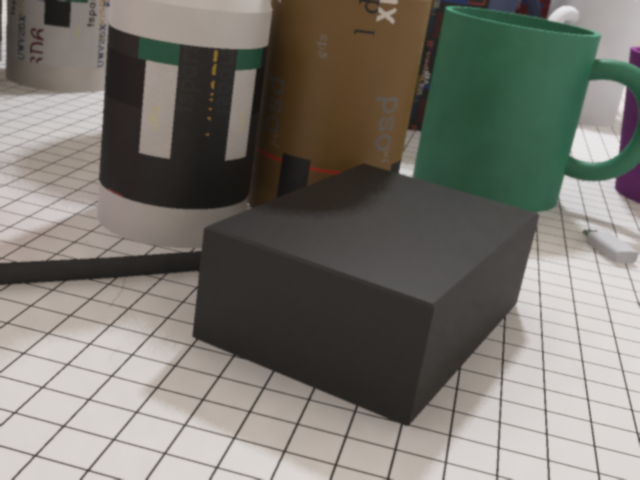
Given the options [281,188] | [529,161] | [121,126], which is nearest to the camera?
[121,126]

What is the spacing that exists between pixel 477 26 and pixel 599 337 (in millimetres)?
167

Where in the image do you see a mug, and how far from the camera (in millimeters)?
(514, 107), 395 millimeters

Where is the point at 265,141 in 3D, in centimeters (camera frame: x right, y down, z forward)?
(-2.1, -3.8, 33.0)

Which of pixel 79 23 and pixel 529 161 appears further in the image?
pixel 79 23

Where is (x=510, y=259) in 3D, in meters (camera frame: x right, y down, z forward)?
(0.061, 0.006, 0.272)

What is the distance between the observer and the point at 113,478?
7.25 inches

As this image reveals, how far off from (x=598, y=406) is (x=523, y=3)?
0.523 meters

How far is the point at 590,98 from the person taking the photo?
648mm

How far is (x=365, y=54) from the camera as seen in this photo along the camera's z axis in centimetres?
30.6

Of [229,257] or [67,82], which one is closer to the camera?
[229,257]

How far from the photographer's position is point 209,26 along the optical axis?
0.282 meters

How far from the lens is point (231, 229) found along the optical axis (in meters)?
0.235

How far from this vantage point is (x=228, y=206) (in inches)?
12.35

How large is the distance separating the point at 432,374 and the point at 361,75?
127mm

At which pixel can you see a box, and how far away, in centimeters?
(363, 285), 21.6 centimeters

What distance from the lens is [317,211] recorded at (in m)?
0.260

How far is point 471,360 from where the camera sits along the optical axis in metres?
0.261

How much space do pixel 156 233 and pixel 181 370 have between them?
0.286ft
